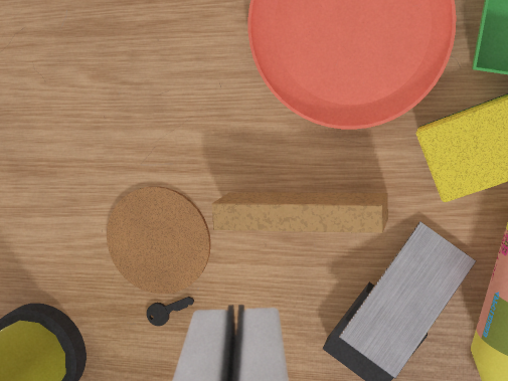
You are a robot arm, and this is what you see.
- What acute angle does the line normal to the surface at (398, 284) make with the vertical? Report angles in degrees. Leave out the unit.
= 20
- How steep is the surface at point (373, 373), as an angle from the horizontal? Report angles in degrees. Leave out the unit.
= 0
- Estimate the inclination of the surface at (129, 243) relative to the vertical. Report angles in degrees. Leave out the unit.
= 90
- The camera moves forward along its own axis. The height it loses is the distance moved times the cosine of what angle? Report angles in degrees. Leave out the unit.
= 20
